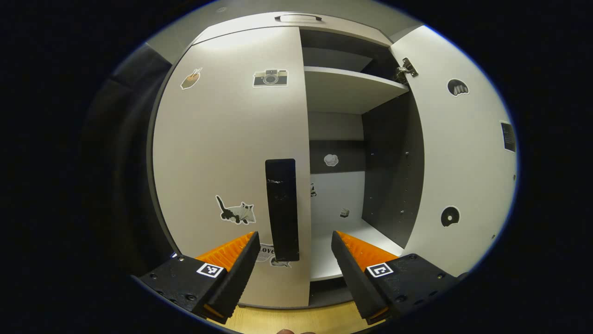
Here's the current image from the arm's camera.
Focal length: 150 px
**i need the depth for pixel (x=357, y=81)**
22.5 centimeters

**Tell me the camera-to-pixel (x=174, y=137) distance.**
16.4 centimeters

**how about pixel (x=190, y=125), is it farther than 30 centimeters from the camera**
No

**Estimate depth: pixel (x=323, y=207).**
46.3 centimeters

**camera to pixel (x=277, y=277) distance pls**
19.3 centimeters

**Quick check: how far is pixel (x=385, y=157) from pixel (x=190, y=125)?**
43.3 centimeters

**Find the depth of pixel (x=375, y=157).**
39.8 centimeters

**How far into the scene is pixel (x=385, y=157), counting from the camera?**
34.7 centimeters

